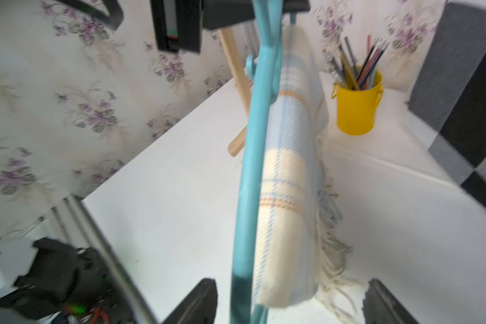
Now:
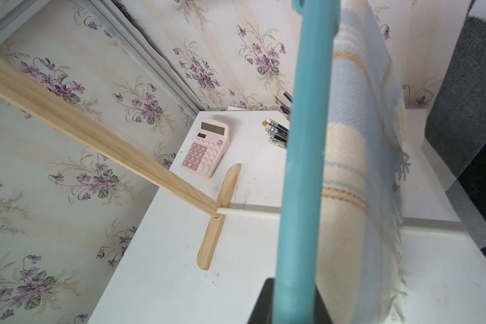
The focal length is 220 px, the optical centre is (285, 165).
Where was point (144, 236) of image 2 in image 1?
[187, 124]
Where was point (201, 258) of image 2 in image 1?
[231, 146]
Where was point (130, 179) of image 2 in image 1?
[191, 79]
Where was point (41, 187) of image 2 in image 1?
[137, 47]
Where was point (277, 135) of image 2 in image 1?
[330, 62]
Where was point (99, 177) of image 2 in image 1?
[173, 64]
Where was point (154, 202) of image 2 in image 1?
[202, 105]
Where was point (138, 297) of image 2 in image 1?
[172, 159]
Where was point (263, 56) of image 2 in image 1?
[332, 20]
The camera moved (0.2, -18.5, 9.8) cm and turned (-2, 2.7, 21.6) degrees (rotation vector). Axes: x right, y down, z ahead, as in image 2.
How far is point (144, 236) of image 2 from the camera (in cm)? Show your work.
Same point in image 1: (187, 124)
Lens distortion: small, but non-square pixels can throw off triangulation
Depth by eye ≈ 55.7 cm
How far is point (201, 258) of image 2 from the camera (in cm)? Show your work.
Same point in image 1: (231, 146)
Lens distortion: small, but non-square pixels can throw off triangulation
Depth by eye ≈ 45.5 cm
